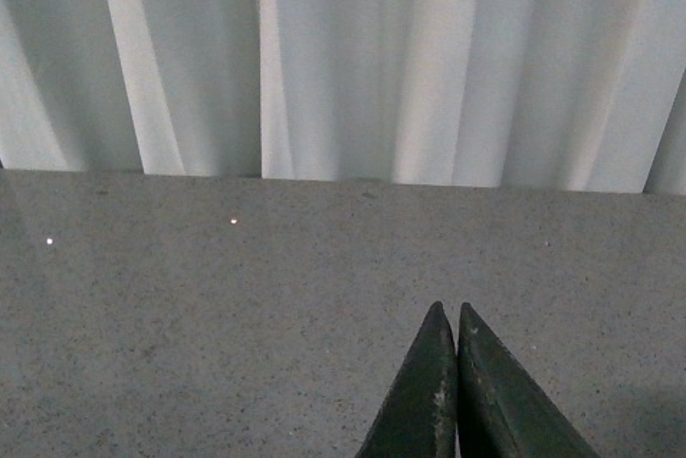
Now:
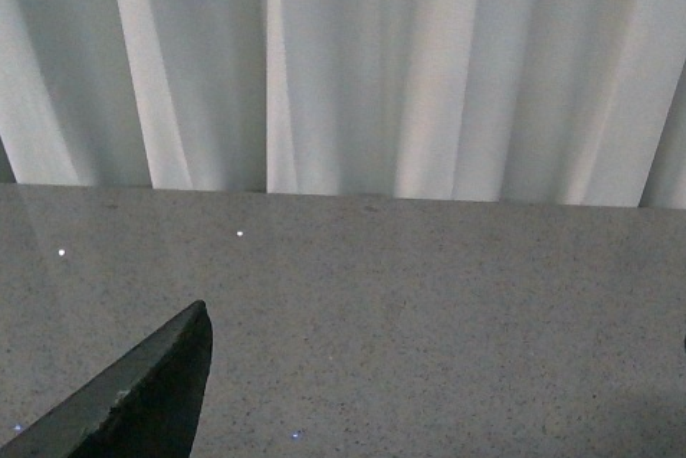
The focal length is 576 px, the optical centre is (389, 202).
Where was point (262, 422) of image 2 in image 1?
[257, 419]
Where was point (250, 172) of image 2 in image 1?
[245, 156]
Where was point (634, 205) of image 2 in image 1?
[639, 191]
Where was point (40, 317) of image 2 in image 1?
[28, 309]
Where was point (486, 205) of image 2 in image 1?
[487, 191]
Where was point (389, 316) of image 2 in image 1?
[387, 307]
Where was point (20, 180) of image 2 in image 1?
[7, 166]
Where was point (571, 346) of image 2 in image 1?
[574, 339]
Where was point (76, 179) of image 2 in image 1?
[65, 164]
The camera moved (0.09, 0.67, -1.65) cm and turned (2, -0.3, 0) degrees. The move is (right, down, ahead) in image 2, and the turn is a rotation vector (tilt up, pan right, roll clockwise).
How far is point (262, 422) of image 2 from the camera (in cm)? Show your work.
Same point in image 1: (257, 419)
Lens distortion: small
Without the rotation = (257, 419) rotated by (-2, 0.3, 0) degrees = (258, 442)
Disparity in y = 442 − 422 = 20 px
Pixels from centre = 442 − 202 = 240 px
Depth = (focal length × move down − pixels from centre × move ahead) ÷ disparity = (576 × 0.67 − 240 × (-1.65)) ÷ 20 = (385.92 − (-396)) ÷ 20 = 781.92 ÷ 20 = 39.1 cm
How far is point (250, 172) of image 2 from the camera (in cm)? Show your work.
Same point in image 1: (245, 156)
Lens distortion: small
Without the rotation = (245, 156) rotated by (-2, 0.3, 0) degrees = (249, 176)
Disparity in y = 176 − 172 = 4 px, too small to triangulate
Estimated depth ≈ 69.0 cm
